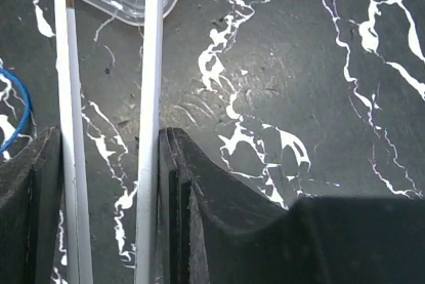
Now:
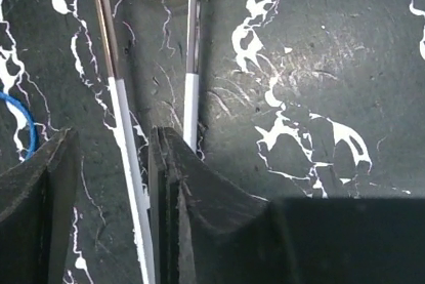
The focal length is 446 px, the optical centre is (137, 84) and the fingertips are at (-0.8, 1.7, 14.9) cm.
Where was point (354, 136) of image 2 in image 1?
[297, 142]
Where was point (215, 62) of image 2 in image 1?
[184, 81]
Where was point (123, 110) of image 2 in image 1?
[104, 122]
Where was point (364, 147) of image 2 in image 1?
[304, 150]
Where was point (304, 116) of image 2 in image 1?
[258, 126]
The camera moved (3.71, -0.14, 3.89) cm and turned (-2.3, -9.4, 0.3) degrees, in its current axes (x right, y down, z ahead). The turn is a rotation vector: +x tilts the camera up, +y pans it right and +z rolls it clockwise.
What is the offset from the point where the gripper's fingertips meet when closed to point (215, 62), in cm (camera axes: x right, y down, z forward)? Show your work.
Match in image 1: (184, 81)
Lens distortion: small
Without the rotation = (184, 81) rotated by (2.3, 9.4, -0.3) degrees = (260, 62)
Shift in x = 260 - 215 = 45 px
Pixels from centre = 260 - 137 = 123 px
Depth = (focal length · move right - pixels from centre · move ahead) / shift = (446 · 3.71 - 123 · 3.89) / 45 = (1654.66 - 478.47) / 45 = 1176.19 / 45 = 26.1 cm
Right of the camera = (x - centre x) · depth / focal length = (215 - 137) · 26.1 / 446 = 4.6 cm
Down from the camera = (y - centre y) · depth / focal length = (62 - 84) · 26.1 / 446 = -1.3 cm
Offset = (right, down, depth) - fingertips = (4.6, -1.3, 26.1) - (-0.8, 1.7, 14.9) = (5.4, -3.0, 11.2) cm
Between the fingers? no
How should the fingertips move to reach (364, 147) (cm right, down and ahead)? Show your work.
Match in image 1: (304, 150)
Lens distortion: small
Without the rotation = (304, 150) rotated by (2.3, 9.4, -0.3) degrees = (393, 135)
Shift in x = 393 - 364 = 29 px
Pixels from centre = 393 - 137 = 256 px
Depth = (focal length · move right - pixels from centre · move ahead) / shift = (446 · 3.71 - 256 · 3.89) / 29 = (1654.66 - 995.84) / 29 = 658.82 / 29 = 22.7 cm
Right of the camera = (x - centre x) · depth / focal length = (364 - 137) · 22.7 / 446 = 11.6 cm
Down from the camera = (y - centre y) · depth / focal length = (147 - 84) · 22.7 / 446 = 3.2 cm
Offset = (right, down, depth) - fingertips = (11.6, 3.2, 22.7) - (-0.8, 1.7, 14.9) = (12.4, 1.5, 7.8) cm
Between the fingers? no
